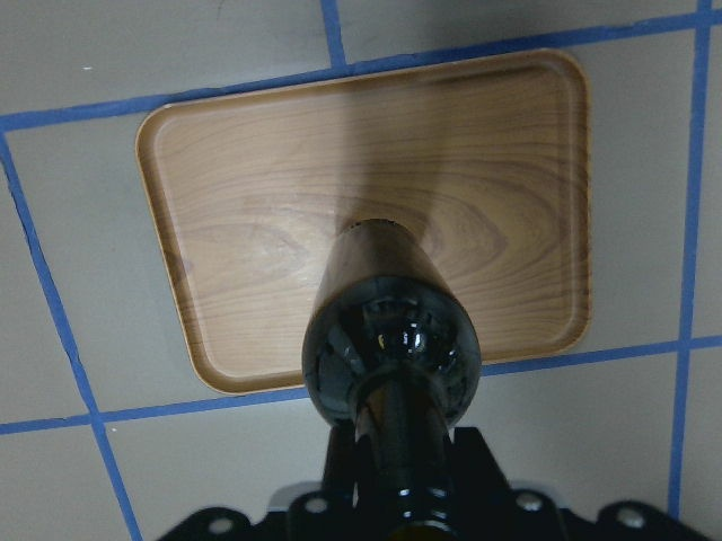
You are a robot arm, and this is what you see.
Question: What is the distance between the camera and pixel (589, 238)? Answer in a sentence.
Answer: That's 38.7 cm.

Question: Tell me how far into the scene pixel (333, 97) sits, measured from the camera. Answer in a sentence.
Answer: I'd say 35.5 cm.

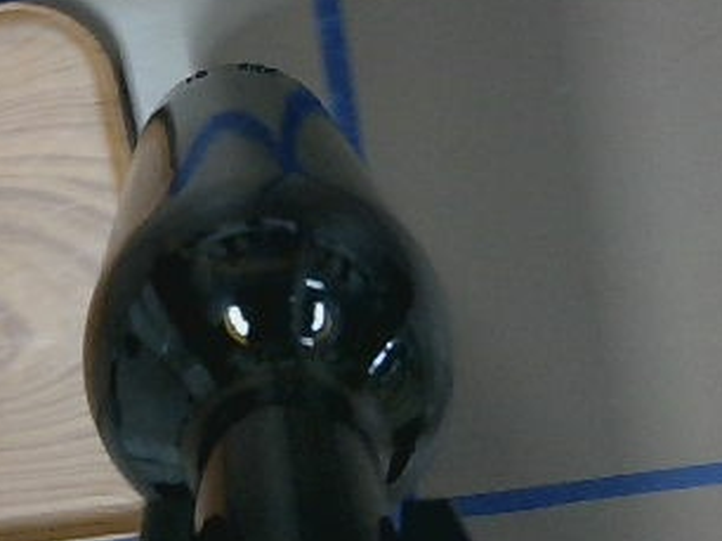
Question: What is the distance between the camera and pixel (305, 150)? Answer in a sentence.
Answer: That's 25.1 cm.

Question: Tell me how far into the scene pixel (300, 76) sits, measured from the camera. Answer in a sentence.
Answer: I'd say 40.3 cm.

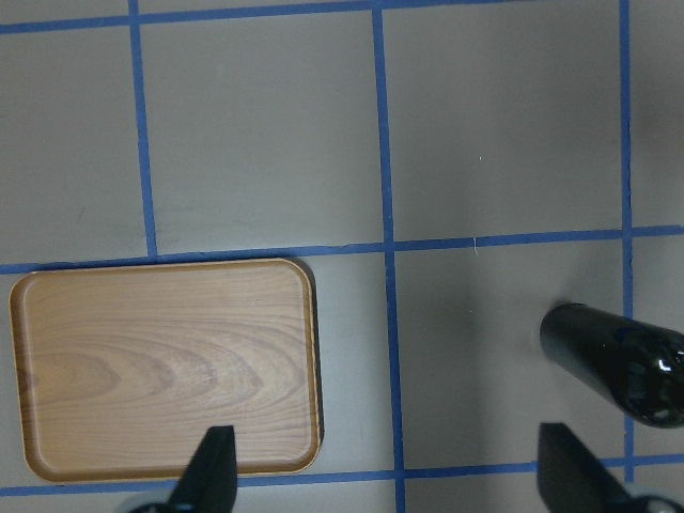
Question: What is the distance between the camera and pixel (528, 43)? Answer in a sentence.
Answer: That's 49.3 cm.

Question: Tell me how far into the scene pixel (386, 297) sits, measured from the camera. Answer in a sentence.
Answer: I'd say 51.1 cm.

